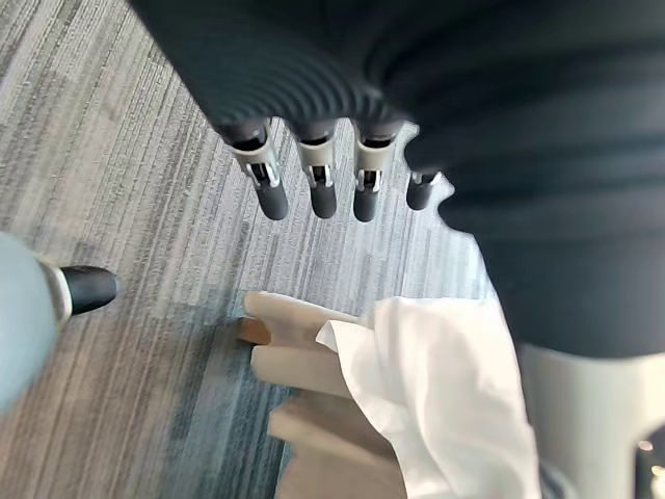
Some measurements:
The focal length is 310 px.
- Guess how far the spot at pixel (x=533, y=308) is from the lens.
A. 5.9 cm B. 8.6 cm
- A. 5.9 cm
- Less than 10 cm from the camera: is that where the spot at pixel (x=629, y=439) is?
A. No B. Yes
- B. Yes
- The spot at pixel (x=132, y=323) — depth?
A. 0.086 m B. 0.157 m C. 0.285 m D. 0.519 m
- D. 0.519 m
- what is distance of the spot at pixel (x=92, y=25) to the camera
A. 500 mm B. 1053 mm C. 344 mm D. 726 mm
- A. 500 mm
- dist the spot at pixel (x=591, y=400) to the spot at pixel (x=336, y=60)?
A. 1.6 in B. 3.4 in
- B. 3.4 in
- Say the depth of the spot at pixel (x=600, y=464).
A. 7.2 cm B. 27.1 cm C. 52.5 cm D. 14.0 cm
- A. 7.2 cm
